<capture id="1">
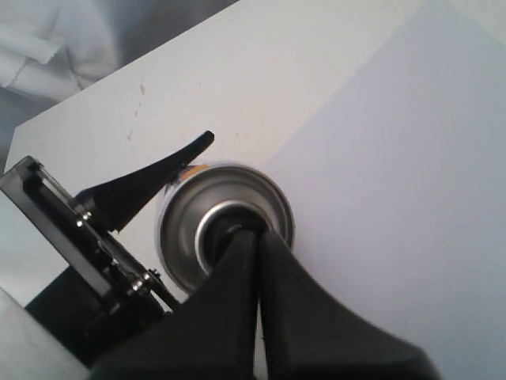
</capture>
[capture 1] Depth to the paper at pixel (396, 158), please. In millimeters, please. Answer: 239
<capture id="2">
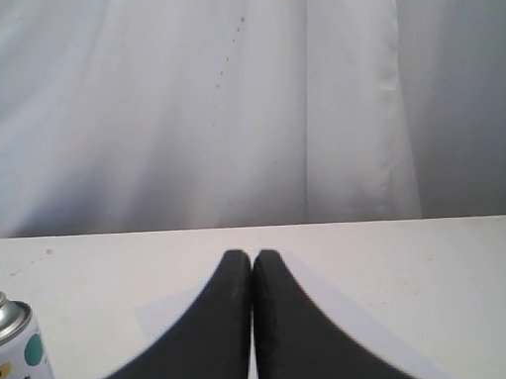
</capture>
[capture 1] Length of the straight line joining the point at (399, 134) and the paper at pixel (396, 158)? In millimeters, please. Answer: 16
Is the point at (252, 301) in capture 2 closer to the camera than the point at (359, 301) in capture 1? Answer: yep
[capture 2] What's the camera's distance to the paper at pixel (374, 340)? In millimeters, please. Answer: 456
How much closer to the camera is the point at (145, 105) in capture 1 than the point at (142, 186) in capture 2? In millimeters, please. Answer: 360
